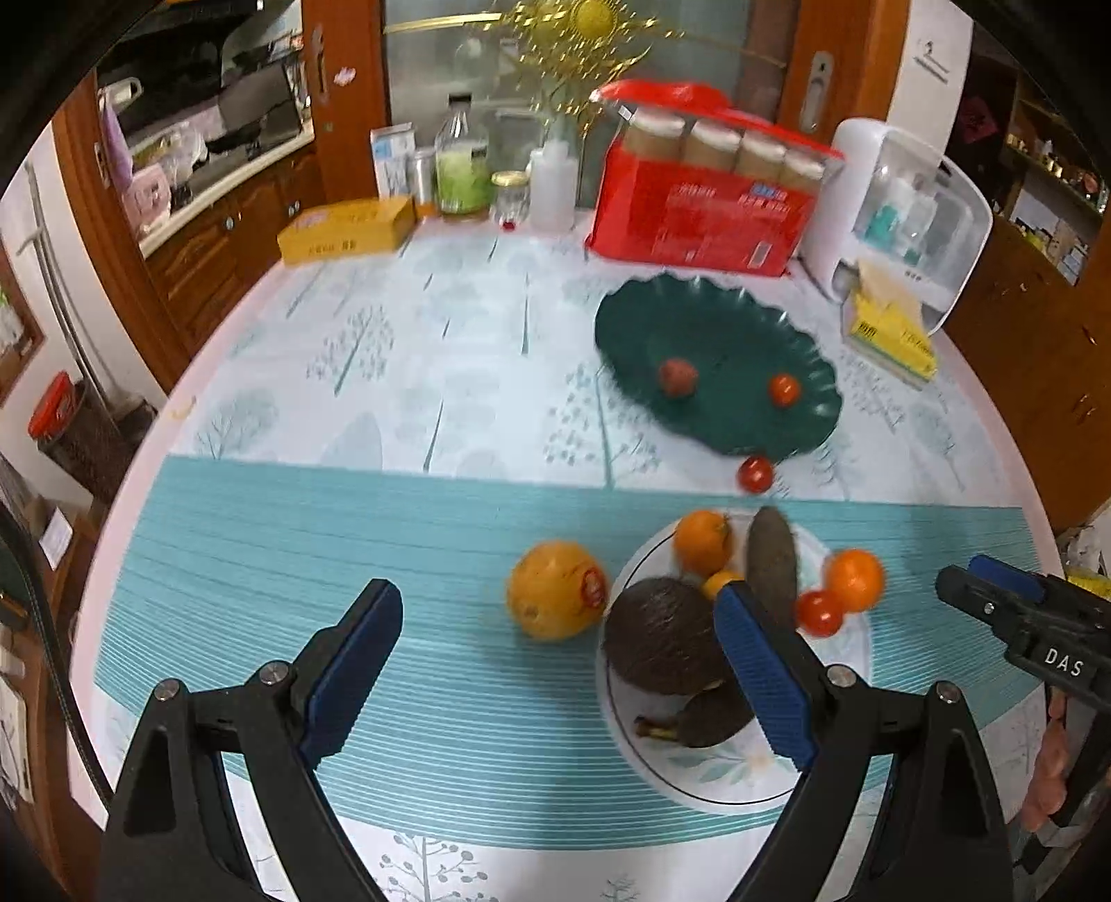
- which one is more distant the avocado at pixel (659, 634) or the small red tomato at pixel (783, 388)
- The small red tomato.
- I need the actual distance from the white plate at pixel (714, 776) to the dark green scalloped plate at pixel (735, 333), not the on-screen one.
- Roughly 0.390 m.
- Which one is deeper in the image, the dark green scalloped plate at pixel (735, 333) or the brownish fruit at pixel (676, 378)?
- The dark green scalloped plate.
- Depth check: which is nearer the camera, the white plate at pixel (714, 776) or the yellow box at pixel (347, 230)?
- The white plate.
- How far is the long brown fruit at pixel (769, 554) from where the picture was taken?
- Roughly 0.205 m.
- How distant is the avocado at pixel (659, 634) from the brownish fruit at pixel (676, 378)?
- Roughly 0.207 m.
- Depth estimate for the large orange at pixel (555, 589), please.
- Roughly 0.196 m.
